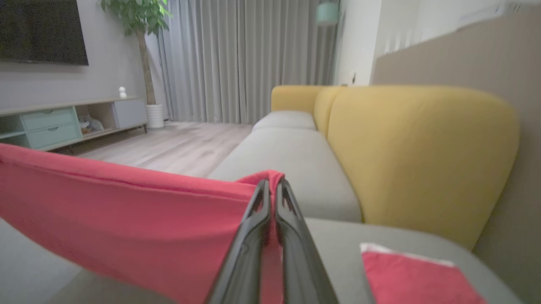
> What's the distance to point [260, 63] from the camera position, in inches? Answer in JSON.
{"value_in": 138.7}
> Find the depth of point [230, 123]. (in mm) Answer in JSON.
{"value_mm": 3894}
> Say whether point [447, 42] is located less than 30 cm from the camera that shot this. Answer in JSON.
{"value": false}
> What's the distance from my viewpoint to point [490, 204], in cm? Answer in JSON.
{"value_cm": 51.5}
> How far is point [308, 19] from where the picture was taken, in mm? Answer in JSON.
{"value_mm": 3220}
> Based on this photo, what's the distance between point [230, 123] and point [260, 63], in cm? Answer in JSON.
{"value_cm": 115.9}
